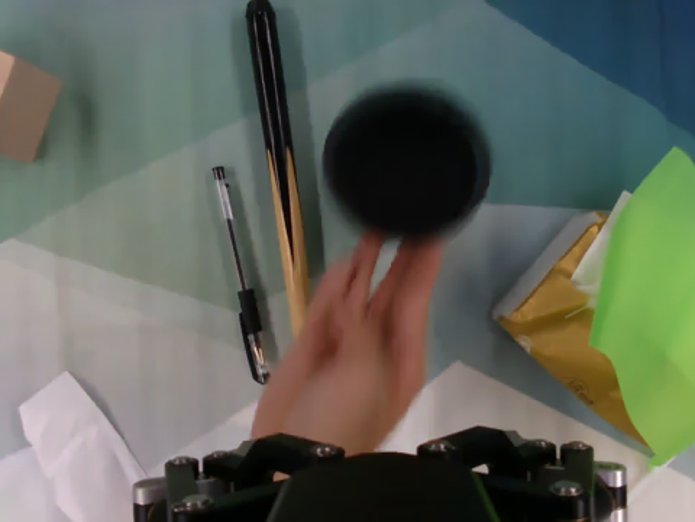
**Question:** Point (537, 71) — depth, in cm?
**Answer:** About 43.9 cm.

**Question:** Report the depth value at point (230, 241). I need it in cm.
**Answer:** 44.7 cm.

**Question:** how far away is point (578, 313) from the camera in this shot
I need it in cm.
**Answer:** It's about 38.2 cm away.

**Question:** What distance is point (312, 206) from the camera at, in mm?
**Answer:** 447 mm, roughly.

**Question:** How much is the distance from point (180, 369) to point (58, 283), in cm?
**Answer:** Straight line: 10.0 cm.

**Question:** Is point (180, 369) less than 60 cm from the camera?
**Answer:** yes

